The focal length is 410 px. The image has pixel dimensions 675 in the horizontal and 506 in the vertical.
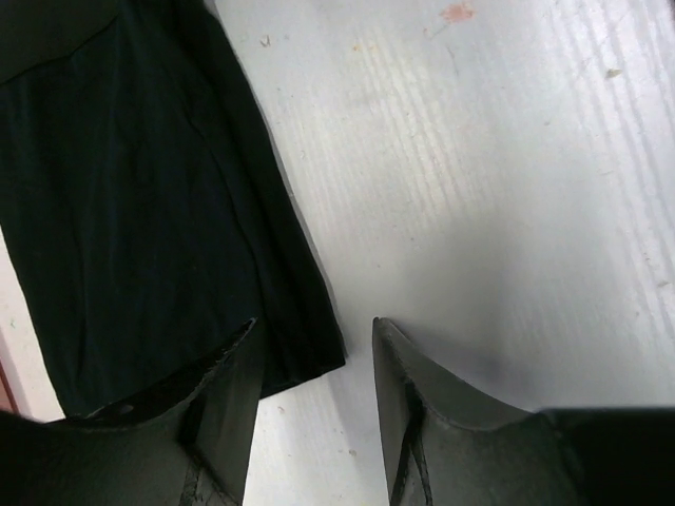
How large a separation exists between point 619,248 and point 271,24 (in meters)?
0.14

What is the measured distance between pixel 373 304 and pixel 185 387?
81mm

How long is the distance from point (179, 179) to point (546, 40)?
0.476 ft

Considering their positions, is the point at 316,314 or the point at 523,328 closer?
the point at 523,328

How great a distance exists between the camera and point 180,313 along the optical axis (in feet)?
0.62

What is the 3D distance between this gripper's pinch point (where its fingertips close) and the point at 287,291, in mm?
24

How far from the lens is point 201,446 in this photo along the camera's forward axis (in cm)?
7.8

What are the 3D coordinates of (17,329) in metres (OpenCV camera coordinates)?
(-0.223, 0.050, 0.277)

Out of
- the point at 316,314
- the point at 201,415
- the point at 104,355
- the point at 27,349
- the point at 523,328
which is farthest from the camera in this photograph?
the point at 27,349

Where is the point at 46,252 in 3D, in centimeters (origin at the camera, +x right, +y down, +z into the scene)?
(-16.9, -0.2, 23.0)

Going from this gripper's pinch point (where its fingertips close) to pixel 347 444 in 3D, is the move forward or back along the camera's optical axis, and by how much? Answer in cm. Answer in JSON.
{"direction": "forward", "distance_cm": 1.9}

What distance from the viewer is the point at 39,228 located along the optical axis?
0.23 meters

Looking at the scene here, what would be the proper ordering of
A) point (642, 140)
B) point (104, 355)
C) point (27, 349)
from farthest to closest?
point (27, 349) → point (104, 355) → point (642, 140)

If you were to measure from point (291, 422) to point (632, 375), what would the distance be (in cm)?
12.9

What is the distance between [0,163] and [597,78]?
11.67 inches

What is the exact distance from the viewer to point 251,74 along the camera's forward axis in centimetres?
15.9

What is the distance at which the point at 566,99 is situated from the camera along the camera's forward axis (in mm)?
114

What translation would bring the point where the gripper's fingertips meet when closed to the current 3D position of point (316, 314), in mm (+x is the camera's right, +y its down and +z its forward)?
(-3, -1, 14)

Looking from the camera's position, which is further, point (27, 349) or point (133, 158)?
point (27, 349)

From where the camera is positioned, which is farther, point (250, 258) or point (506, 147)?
point (250, 258)

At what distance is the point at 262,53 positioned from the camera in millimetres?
155

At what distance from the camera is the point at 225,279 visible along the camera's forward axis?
0.578ft

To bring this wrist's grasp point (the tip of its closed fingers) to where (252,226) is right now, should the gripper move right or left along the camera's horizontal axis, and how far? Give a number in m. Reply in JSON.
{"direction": "left", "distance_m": 0.028}

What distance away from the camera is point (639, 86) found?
0.11m

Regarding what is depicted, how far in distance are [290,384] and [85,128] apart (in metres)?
0.16

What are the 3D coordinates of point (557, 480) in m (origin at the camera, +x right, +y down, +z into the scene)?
(0.019, 0.019, 0.035)

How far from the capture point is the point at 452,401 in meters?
0.08
